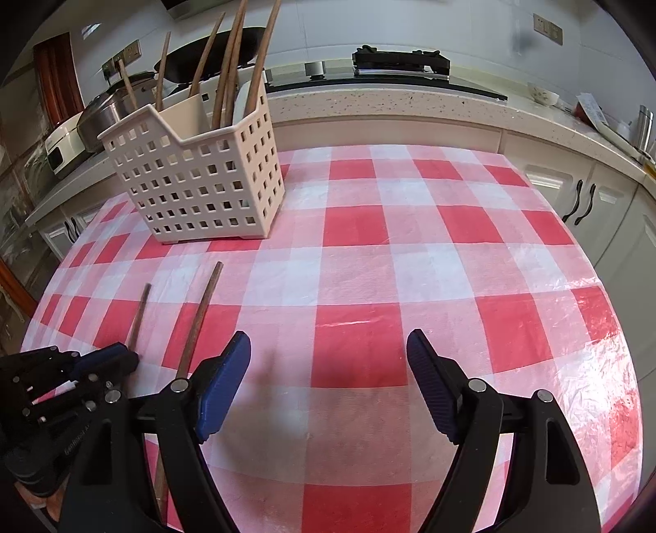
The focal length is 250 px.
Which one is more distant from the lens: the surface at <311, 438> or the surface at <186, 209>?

The surface at <186, 209>.

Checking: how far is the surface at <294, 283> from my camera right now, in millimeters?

Around 187 millimeters.

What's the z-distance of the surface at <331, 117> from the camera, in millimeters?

Around 310 millimeters.

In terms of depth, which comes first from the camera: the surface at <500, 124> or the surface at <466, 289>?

The surface at <466, 289>.

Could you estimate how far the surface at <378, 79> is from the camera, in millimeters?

Around 335 millimeters.

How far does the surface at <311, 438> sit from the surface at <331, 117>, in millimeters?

Around 364 millimeters.

